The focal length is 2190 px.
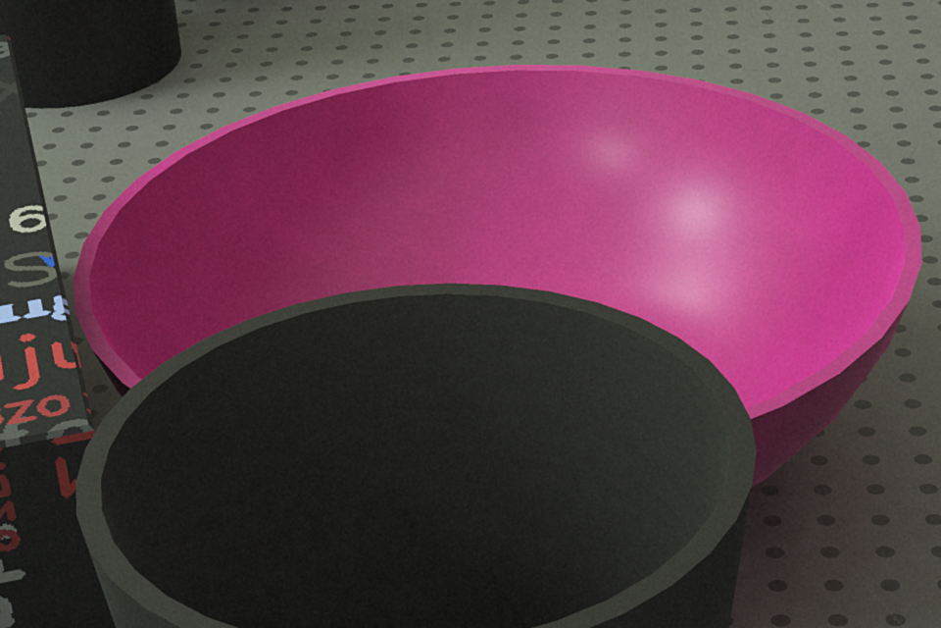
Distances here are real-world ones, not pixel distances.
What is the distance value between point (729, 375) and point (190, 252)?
0.370ft

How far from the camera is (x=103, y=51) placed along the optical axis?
0.59 metres

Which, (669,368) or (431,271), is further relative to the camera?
(431,271)

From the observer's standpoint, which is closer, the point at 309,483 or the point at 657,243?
the point at 309,483

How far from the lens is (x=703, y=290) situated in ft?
1.51

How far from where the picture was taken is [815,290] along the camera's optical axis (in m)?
0.44

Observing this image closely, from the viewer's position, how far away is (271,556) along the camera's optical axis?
0.30 m

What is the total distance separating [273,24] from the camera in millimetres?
636

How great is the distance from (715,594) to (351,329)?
72 millimetres

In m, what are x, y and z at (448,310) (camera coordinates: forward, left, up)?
(0.299, 0.003, 0.000)

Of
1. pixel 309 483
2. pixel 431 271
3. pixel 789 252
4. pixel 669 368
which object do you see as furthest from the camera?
pixel 431 271

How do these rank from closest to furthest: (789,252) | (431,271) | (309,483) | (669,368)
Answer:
(669,368)
(309,483)
(789,252)
(431,271)

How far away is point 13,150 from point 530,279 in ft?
0.38

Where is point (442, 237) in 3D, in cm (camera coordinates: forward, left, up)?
(48.0, 0.6, 1.7)

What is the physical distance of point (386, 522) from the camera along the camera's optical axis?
0.31 metres

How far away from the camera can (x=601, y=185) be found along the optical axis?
1.570 feet

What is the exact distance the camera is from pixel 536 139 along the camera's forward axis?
482 millimetres

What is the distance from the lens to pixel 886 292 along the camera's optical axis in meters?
0.41

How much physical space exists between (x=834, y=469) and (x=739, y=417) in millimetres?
162

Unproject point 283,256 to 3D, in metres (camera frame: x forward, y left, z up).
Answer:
(0.467, 0.040, 0.012)

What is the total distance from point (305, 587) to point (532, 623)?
3.3cm

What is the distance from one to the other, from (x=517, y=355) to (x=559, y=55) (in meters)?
0.32
